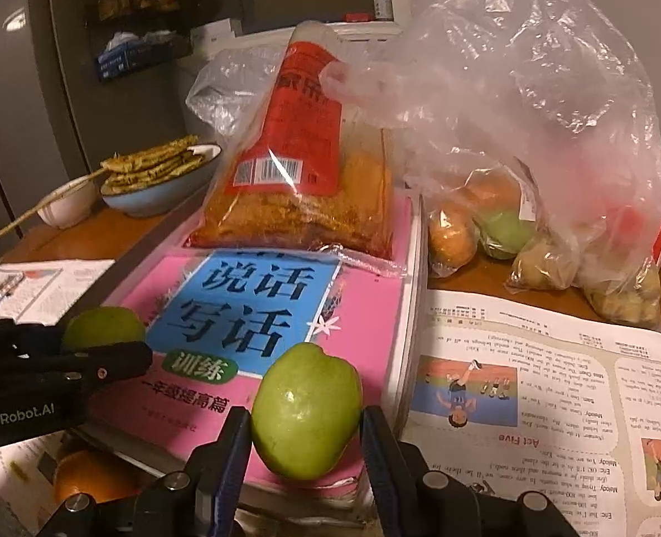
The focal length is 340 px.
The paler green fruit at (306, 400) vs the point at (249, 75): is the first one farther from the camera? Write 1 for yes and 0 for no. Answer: 0
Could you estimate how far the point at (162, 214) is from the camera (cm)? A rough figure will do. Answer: About 40 centimeters.
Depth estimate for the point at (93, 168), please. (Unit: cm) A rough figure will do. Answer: About 82 centimeters.
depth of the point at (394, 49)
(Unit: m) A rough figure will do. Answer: About 0.24 meters.
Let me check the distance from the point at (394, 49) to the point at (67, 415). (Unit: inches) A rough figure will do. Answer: About 13 inches.
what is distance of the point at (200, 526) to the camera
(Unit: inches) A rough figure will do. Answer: About 2 inches.
